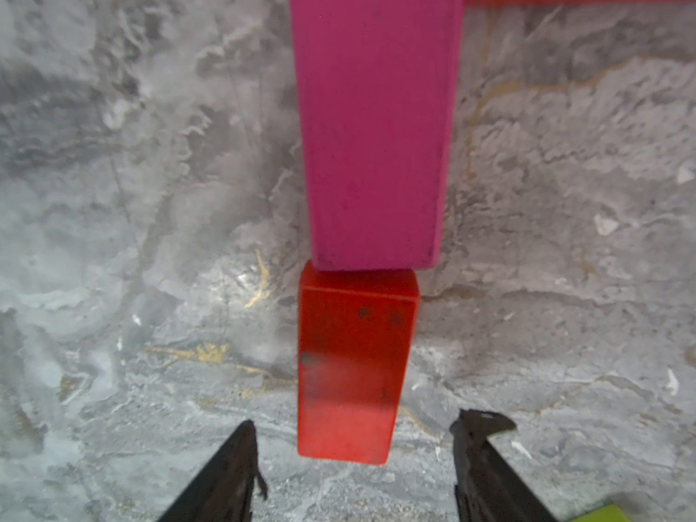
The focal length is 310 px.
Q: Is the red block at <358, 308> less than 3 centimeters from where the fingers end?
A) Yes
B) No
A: B)
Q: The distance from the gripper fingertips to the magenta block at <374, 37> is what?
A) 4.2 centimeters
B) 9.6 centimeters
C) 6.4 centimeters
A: B)
